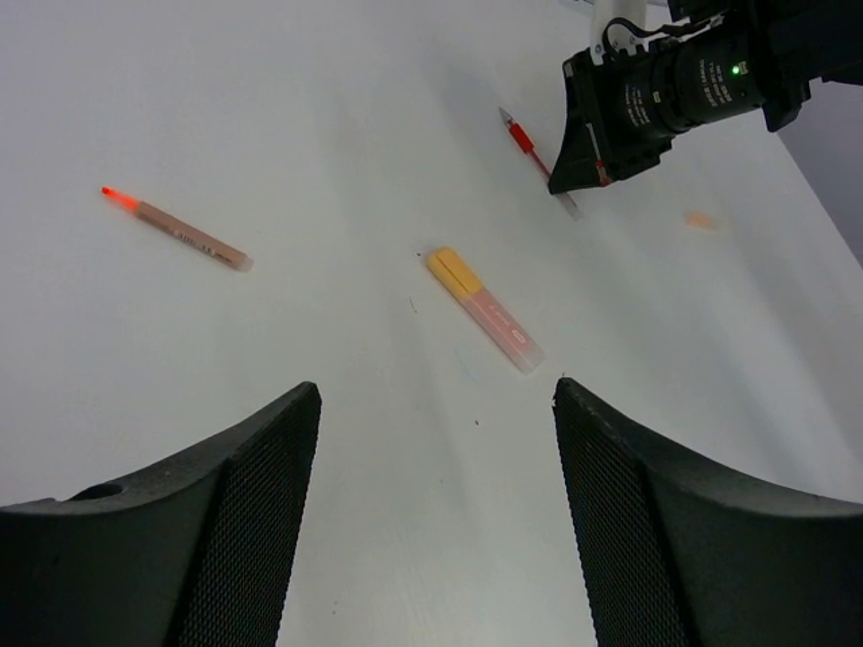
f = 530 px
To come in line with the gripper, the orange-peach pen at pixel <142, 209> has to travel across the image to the right.
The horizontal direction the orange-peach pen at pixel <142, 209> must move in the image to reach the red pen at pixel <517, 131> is right.
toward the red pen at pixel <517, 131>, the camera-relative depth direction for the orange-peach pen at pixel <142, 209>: farther
